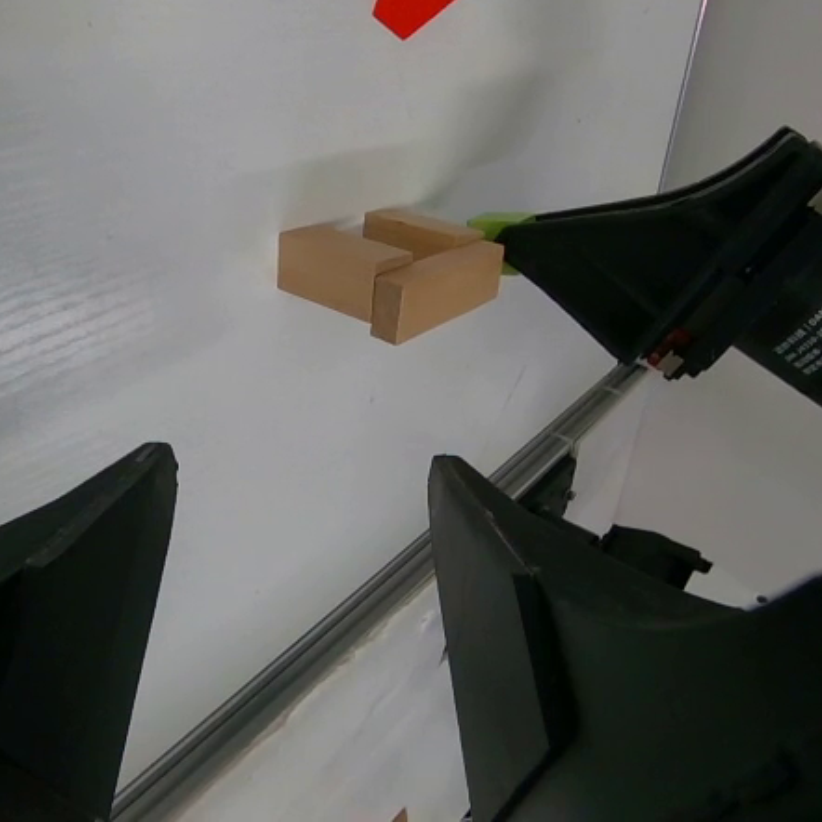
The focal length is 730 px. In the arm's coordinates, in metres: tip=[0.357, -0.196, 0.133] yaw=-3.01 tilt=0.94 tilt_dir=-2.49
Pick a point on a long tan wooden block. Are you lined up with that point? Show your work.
Long tan wooden block: at (428, 292)
Where the gripper would land if lowered vertically: (5, 318)
Error right in the image ≈ 0.134 m
Error up in the image ≈ -0.013 m (as if seen from straight overhead; perspective puts the point's pixel above the landing spot)
Image right, in the arm's axes = (cos(yaw), sin(yaw)) = (cos(-3.01), sin(-3.01)) = (-0.991, -0.131)
Image up, in the arm's axes = (-sin(yaw), cos(yaw)) = (0.131, -0.991)
Move = error right × image right + error up × image up = 0.134 × (-0.991, -0.131) + (-0.013) × (0.131, -0.991) = (-0.134, -0.005) m
Target = tip + move = (0.357, -0.196) + (-0.134, -0.005) = (0.223, -0.201) m
Distance to move = √((-0.134)² + (-0.005)²) = 0.134 m
Lined up (within 0.02 m)? 0.134 ≥ 0.02, so no
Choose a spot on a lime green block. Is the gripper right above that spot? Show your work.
Lime green block: at (495, 222)
Where the gripper would land if lowered vertically: (5, 318)
Error right in the image ≈ 0.207 m
Error up in the image ≈ -0.002 m
Image right, in the arm's axes = (cos(yaw), sin(yaw)) = (cos(-3.01), sin(-3.01)) = (-0.991, -0.131)
Image up, in the arm's axes = (-sin(yaw), cos(yaw)) = (0.131, -0.991)
Move = error right × image right + error up × image up = 0.207 × (-0.991, -0.131) + (-0.002) × (0.131, -0.991) = (-0.205, -0.025) m
Target = tip + move = (0.357, -0.196) + (-0.205, -0.025) = (0.152, -0.221) m
Distance to move = √((-0.205)² + (-0.025)²) = 0.207 m
Lined up (within 0.02 m)? 0.207 ≥ 0.02, so no
